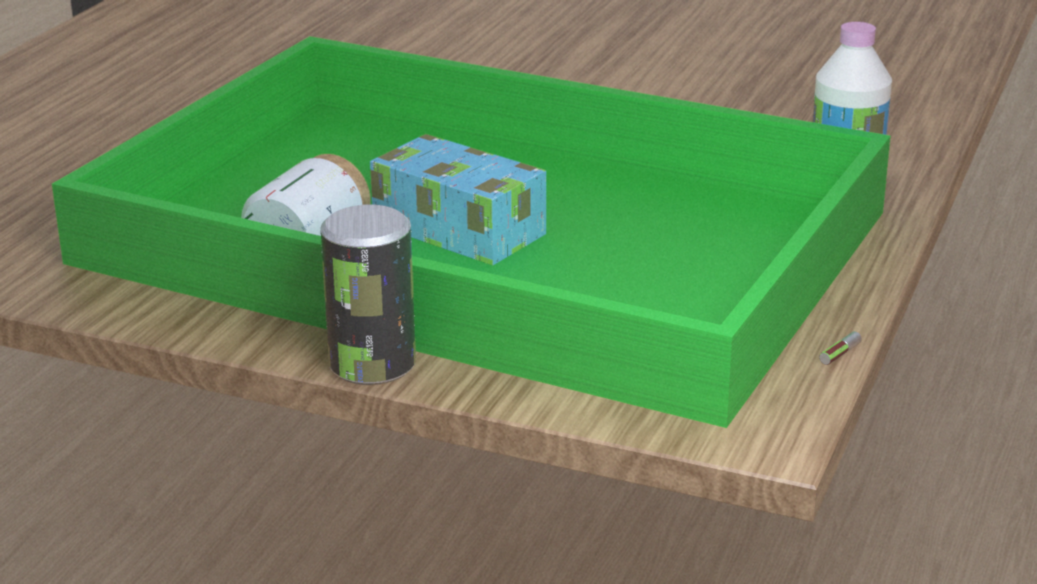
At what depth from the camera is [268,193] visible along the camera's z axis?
1.450m

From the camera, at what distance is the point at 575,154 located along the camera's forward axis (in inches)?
66.51

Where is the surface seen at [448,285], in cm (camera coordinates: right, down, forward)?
(-5.3, -0.5, 132.8)

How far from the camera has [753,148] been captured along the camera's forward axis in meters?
1.602

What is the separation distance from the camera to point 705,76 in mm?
1888

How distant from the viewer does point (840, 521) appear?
225.2cm

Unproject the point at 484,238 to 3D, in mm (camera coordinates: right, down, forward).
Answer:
(-29, -45, 1485)

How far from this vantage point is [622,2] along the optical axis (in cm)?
210.5

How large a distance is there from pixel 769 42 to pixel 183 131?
709 mm

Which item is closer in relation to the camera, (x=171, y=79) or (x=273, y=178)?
(x=273, y=178)

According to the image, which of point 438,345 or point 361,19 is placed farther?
point 361,19

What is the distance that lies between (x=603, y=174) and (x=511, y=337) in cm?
37.4

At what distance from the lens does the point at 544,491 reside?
7.593ft

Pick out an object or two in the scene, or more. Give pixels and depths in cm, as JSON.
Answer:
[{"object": "can", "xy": [369, 294], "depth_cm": 128.5}]

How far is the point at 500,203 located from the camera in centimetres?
147.4

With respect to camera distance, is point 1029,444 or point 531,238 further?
point 1029,444

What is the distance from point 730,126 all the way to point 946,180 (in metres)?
0.216

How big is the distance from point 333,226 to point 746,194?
18.79 inches
